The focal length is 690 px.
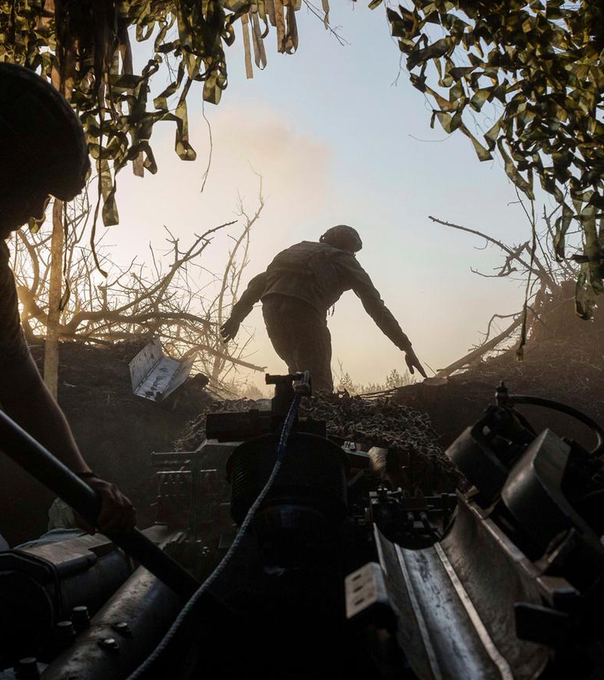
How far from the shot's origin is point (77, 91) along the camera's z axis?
2.98 metres

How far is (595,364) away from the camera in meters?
10.0

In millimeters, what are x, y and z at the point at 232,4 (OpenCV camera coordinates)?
(-334, -1625, 3260)

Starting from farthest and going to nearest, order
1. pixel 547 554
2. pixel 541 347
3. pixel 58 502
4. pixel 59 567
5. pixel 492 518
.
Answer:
1. pixel 541 347
2. pixel 58 502
3. pixel 59 567
4. pixel 492 518
5. pixel 547 554

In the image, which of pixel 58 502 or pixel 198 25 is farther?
pixel 58 502

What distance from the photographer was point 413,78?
3061 millimetres

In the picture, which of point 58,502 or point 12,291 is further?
point 58,502

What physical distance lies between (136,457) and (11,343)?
611cm

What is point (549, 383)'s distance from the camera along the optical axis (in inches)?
379

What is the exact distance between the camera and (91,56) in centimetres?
299

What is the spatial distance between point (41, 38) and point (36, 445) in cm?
222

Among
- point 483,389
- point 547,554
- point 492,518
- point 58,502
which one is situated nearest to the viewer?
point 547,554

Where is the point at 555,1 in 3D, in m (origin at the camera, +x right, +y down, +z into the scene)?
(1.11, -1.48, 2.89)

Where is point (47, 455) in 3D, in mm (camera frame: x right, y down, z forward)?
(-712, 321, 1999)

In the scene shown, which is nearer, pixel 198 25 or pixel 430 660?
pixel 430 660

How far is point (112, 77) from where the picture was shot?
301cm

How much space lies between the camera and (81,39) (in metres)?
2.98

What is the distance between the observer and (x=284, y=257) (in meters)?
8.30

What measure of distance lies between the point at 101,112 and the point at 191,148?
15.9 inches

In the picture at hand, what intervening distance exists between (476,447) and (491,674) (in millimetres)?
826

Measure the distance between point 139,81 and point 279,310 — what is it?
5.23 m

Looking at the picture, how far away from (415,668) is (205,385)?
349 inches

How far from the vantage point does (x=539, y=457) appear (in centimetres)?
161
